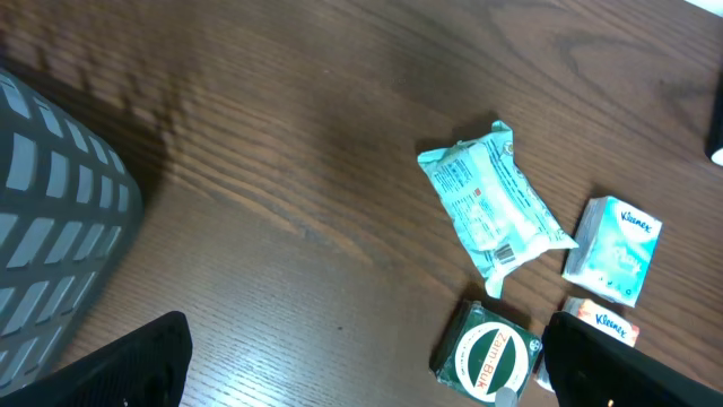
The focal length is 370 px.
How far left or right should I steer the arm to line up with the Kleenex pack near column 618, row 231? [m] No need to be exact.
Something like 0.20 m to the right.
In which direction and by how much should the end effector translate sideways to align with the pale green wipes packet? [m] No need to be exact.
Just about 0.11 m to the right.
Euclidean distance, fingertips → the grey basket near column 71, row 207? [m] No need to be exact.
Roughly 0.17 m.
Looking down from my wrist, is the dark green Zam-Buk tin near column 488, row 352 off to my left?
No.
how far in front of the tool tip is the printed barcode, along the approach
[m] No need to be exact.
The printed barcode is 0.16 m ahead.
Estimate how far the printed barcode sits to the left or right of the gripper tips. [m] No need to be exact.
Roughly 0.10 m to the right.
Please estimate how far the Kleenex pack near column 618, row 231 lies ahead of the gripper tips along its pointing axis. [m] No need to be exact.
0.18 m in the pointing direction.
